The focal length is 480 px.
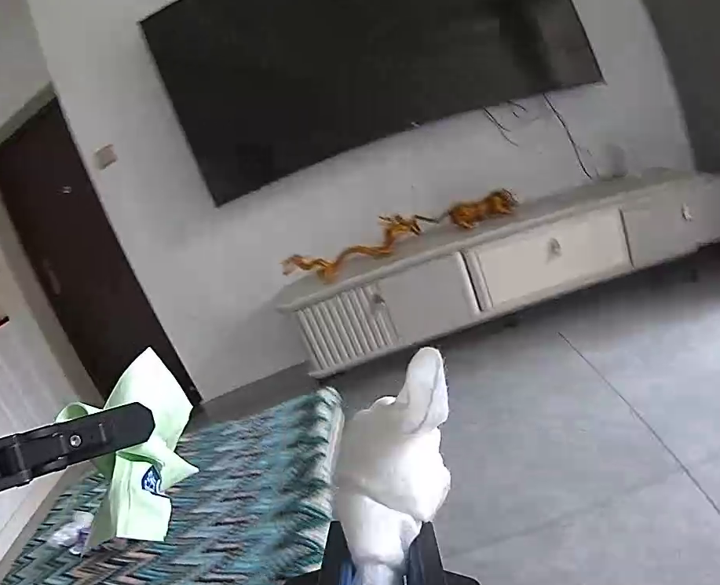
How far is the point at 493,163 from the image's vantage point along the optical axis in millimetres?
1784

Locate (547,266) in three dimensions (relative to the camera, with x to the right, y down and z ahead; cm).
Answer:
(64.0, -11.2, 159.0)

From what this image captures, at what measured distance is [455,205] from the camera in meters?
1.749

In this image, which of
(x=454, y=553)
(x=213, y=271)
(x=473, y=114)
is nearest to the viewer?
(x=454, y=553)

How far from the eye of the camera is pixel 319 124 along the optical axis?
1.702 m

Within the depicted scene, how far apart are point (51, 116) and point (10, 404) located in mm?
1634

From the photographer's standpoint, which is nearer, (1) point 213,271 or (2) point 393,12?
(2) point 393,12

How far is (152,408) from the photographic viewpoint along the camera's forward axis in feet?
0.701

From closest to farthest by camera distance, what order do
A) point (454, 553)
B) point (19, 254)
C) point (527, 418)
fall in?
point (454, 553) < point (527, 418) < point (19, 254)

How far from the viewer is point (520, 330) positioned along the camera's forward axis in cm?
168.9

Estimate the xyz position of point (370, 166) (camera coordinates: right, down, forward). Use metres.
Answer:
(0.035, -0.477, 1.783)

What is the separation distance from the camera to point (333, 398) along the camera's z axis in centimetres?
64.2

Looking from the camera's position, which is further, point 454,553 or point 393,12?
point 393,12

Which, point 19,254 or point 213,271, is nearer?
point 213,271

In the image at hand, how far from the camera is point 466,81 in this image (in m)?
1.656

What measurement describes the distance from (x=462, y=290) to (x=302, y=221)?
0.659 metres

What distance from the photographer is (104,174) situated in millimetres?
1812

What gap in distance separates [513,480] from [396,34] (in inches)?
60.26

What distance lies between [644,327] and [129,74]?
2.138 m

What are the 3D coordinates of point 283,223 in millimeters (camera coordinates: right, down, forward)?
(-292, -272, 1841)

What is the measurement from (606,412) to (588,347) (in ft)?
1.210

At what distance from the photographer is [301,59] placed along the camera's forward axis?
5.361ft

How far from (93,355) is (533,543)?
272.5 centimetres
